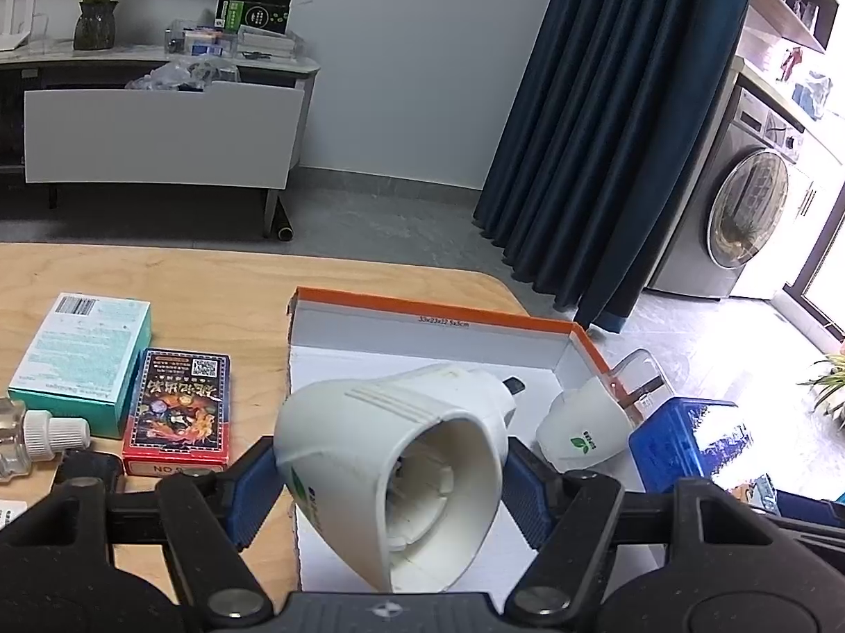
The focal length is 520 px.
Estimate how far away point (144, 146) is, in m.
0.953
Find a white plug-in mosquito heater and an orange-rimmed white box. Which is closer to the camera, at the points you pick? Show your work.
White plug-in mosquito heater: pixel (344, 439), depth ≈ 11.3 cm
Orange-rimmed white box: pixel (341, 333), depth ≈ 37.2 cm
Depths: 11.3 < 37.2
Answer: white plug-in mosquito heater
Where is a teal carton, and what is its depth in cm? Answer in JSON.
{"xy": [78, 364], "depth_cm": 26.2}
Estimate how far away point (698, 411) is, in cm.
19.3
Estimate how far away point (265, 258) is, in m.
0.470
